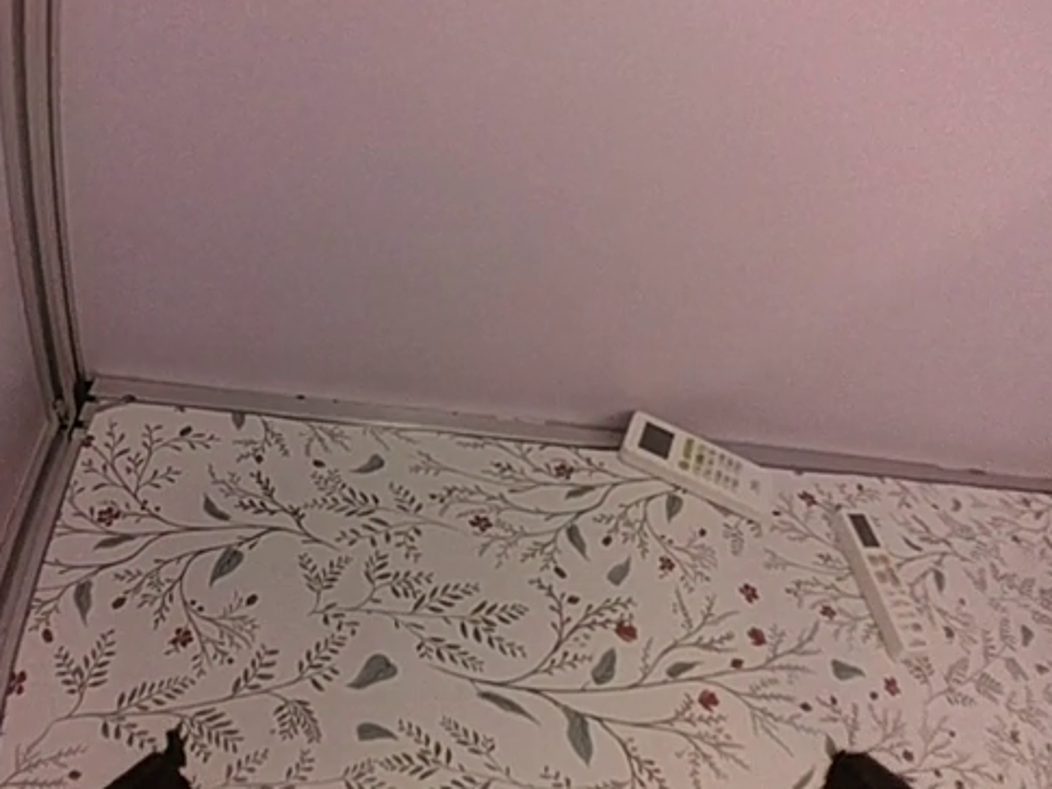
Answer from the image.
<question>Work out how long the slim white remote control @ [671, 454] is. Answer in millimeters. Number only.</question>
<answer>137</answer>
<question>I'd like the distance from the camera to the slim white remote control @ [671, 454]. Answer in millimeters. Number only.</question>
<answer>607</answer>
